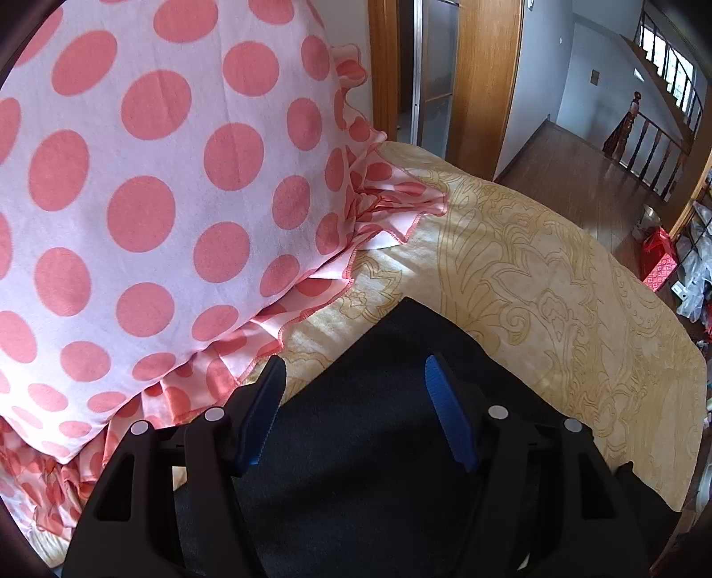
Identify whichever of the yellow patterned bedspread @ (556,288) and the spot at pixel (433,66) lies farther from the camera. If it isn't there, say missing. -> spot at pixel (433,66)
